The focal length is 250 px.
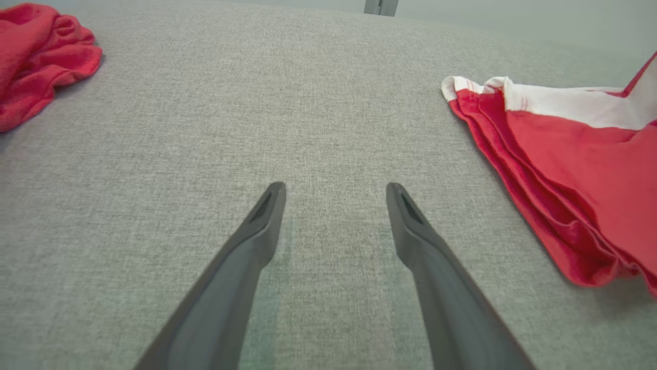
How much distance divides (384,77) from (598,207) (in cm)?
15.6

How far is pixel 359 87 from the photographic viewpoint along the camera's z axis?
0.189 meters

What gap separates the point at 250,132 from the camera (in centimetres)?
15.1

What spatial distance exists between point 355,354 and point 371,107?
14.4 cm

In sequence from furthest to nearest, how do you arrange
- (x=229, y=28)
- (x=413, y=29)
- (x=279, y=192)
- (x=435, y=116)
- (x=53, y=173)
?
(x=413, y=29), (x=229, y=28), (x=435, y=116), (x=53, y=173), (x=279, y=192)

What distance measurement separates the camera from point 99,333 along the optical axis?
9.0 cm

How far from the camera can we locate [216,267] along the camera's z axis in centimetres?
6.5

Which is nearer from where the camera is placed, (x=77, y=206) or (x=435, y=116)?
(x=77, y=206)

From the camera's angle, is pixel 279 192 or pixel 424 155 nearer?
pixel 279 192

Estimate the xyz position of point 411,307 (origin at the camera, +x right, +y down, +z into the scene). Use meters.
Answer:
(0.036, 0.056, 0.106)

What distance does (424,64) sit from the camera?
220mm

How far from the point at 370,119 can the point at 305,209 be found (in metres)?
0.080

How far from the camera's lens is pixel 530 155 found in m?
0.144

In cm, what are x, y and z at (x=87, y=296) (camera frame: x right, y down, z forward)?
(-9.8, 4.8, 9.6)

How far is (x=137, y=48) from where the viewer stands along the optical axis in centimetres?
19.9

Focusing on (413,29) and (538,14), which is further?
(538,14)

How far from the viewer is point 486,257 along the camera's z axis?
4.77 inches

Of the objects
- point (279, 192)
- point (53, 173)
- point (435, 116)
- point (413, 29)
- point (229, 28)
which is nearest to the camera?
point (279, 192)

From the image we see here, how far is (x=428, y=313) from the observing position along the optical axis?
0.068 m

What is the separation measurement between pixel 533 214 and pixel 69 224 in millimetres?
234

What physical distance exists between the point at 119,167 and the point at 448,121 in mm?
204

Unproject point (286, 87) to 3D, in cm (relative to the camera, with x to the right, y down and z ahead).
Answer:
(-3.0, -6.6, 18.0)

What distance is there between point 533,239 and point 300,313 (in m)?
0.125
